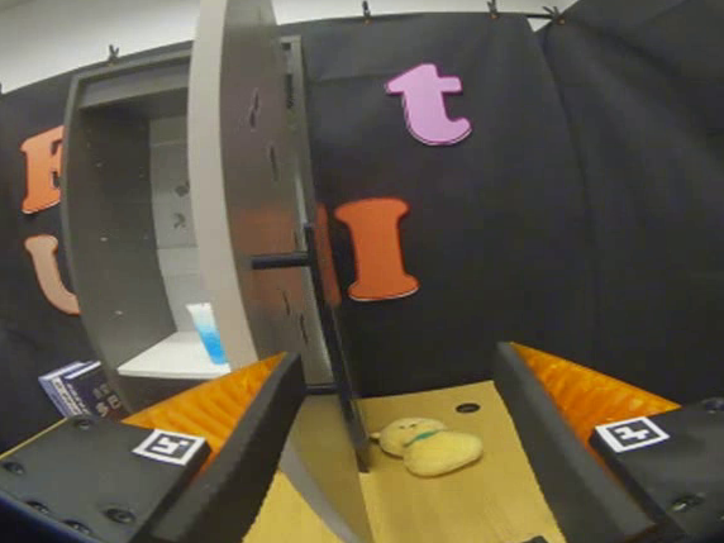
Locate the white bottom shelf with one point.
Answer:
(168,360)

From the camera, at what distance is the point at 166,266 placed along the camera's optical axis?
33.42 inches

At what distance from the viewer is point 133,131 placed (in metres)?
0.72

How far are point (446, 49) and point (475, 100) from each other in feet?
0.54

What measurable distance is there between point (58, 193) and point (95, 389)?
0.66m

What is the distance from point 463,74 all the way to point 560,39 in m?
0.31

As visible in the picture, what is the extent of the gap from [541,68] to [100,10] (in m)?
1.70

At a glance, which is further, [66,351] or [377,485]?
[66,351]

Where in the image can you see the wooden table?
(457, 523)

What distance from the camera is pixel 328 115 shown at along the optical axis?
2.822ft

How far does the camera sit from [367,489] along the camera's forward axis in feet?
2.08

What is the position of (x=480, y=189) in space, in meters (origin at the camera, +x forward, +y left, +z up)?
(0.890, -0.267, 0.209)

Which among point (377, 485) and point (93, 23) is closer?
point (377, 485)

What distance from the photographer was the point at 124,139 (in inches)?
26.96

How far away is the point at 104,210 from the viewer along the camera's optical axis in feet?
2.06

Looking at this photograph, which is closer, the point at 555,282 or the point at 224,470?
the point at 224,470

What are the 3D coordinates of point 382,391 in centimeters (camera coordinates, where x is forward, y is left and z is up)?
(99.6, -4.7, -34.6)

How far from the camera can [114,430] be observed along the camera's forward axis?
0.09 metres

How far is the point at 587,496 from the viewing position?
6.8cm
